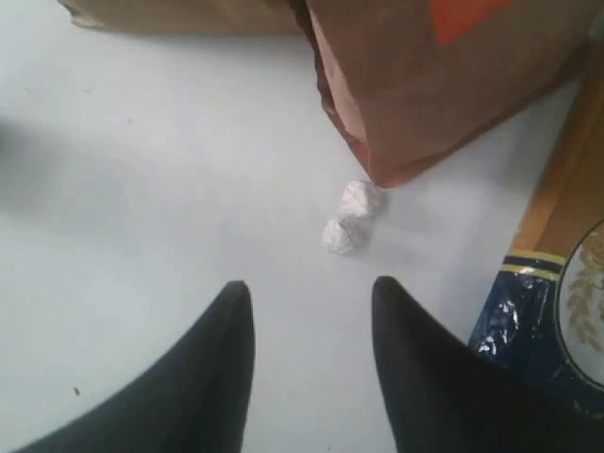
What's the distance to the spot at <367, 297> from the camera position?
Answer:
8.8 inches
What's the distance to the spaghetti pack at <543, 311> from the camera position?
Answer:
7.9 inches
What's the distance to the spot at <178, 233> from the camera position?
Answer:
9.8 inches
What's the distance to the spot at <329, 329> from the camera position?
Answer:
8.8 inches
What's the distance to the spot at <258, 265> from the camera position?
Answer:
9.4 inches
